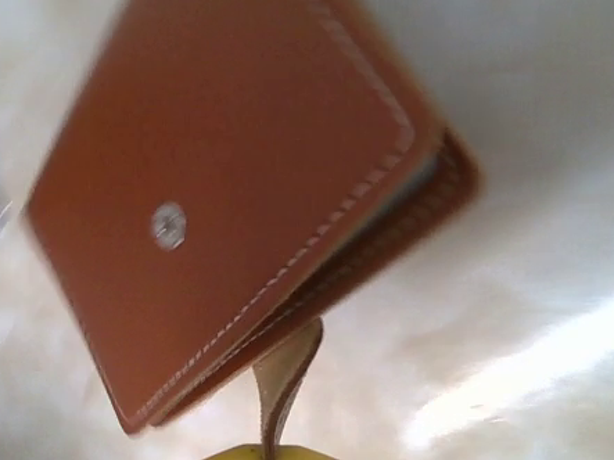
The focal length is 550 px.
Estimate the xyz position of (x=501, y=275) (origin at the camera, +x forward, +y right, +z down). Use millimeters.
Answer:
(115, 40, 9)

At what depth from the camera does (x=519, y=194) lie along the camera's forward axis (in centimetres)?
10.8

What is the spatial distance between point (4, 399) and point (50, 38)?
160mm

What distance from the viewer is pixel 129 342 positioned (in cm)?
12.0

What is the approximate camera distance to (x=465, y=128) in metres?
0.108

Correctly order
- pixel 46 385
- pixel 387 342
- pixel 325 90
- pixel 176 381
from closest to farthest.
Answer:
1. pixel 325 90
2. pixel 176 381
3. pixel 387 342
4. pixel 46 385

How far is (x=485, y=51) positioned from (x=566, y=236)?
0.038 metres

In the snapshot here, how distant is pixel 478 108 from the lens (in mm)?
105

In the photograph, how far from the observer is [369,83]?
7.6cm

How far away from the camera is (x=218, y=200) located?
97 mm

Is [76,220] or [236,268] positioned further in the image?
[76,220]

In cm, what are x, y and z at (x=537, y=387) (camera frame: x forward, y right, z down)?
(12.1, 5.1, 3.5)

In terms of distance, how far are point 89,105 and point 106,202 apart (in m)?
0.022

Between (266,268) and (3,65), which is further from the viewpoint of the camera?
(3,65)

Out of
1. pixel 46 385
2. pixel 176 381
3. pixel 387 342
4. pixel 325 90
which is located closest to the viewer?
pixel 325 90

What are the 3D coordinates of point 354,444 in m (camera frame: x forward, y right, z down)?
(0.149, 0.013, 0.060)

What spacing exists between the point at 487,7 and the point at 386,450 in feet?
0.358

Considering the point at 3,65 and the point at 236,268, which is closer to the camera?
the point at 236,268

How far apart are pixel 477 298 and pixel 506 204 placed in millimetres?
22

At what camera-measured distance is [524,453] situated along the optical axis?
0.423ft

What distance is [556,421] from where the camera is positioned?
123 millimetres

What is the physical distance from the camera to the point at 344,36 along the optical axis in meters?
0.078

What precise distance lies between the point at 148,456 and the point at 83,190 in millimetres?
115
